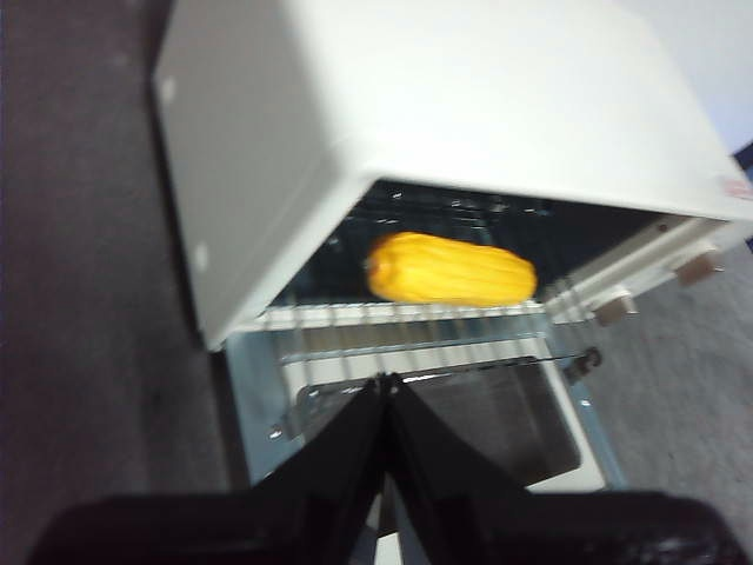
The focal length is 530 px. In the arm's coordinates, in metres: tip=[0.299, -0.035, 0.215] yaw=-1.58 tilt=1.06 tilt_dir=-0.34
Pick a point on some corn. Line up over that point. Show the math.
Corn: at (450, 271)
Going straight down, the gripper lands at: (190, 535)
Gap right in the picture ≈ 0.083 m
Gap up in the picture ≈ 0.116 m
Picture right, in the arm's axes = (cos(yaw), sin(yaw)) = (cos(-1.58), sin(-1.58)) = (-0.009, -1.000)
Picture up, in the arm's axes = (-sin(yaw), cos(yaw)) = (1.000, -0.009)
Move = gap right · picture right + gap up · picture up = 0.083 · (-0.009, -1.000) + 0.116 · (1.000, -0.009) = (0.115, -0.084) m
Target = tip + move = (0.299, -0.035) + (0.115, -0.084) = (0.414, -0.119) m
Distance to move = √(0.115² + (-0.084)²) = 0.142 m
Lined up before the move (within 0.02 m)? 0.142 ≥ 0.02, so no
